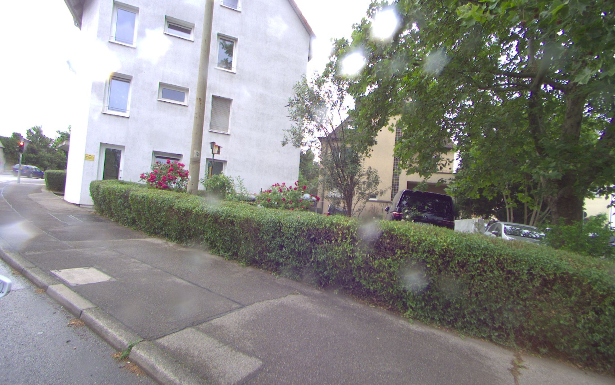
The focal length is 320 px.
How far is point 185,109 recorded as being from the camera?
1348 centimetres

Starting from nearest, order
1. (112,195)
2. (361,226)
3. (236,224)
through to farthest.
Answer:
(361,226) < (236,224) < (112,195)

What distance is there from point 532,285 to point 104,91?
1460 centimetres

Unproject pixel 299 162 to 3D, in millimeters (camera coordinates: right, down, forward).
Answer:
(-474, -1811, 15550)

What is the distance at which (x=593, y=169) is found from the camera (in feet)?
22.4

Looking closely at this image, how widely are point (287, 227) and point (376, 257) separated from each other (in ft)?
4.94

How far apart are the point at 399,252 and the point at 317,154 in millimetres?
3823

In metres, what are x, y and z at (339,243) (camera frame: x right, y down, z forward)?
(0.44, 0.60, 4.60)

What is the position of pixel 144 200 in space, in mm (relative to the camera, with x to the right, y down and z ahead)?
(-3978, -24, 7663)

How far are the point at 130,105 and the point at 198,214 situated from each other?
910 centimetres

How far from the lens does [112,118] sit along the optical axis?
12.4 metres

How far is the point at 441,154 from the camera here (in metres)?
7.47

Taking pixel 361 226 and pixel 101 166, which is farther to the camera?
pixel 101 166

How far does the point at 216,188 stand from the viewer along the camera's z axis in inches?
335

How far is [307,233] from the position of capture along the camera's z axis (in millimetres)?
4794

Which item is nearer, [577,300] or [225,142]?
[577,300]

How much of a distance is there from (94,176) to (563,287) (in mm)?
14249

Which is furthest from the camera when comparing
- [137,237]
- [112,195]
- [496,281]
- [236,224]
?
[112,195]

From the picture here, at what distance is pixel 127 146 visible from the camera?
498 inches

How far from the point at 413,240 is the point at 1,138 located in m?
73.2

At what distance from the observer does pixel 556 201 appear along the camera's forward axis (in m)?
7.82

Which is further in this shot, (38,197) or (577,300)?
(38,197)

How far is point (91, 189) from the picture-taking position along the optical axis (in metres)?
10.6
